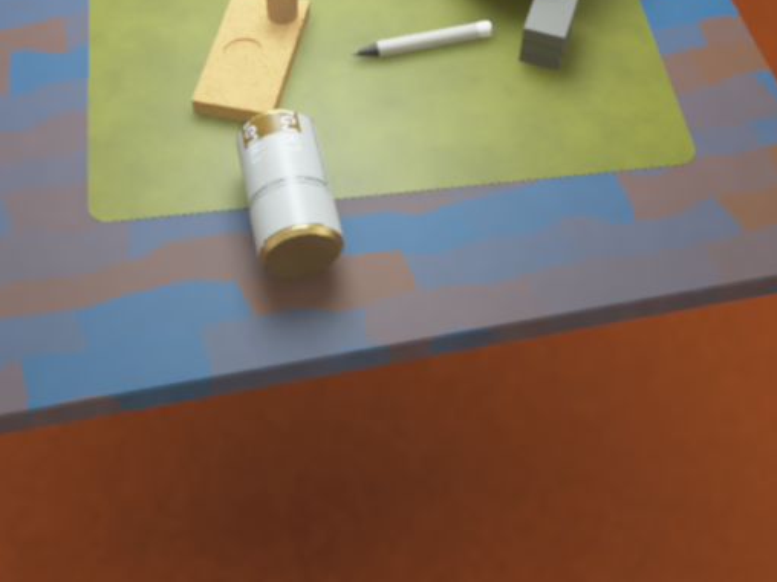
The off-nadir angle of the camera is 31°.
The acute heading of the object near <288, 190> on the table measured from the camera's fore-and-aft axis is 16°.
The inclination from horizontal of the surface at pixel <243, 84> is 0°.
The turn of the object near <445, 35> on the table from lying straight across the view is 15°.
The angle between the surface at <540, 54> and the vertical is 0°.
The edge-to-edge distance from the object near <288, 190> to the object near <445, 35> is 11.2 centimetres.
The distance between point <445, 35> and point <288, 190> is 25.3 centimetres.
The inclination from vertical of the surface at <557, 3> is 90°.
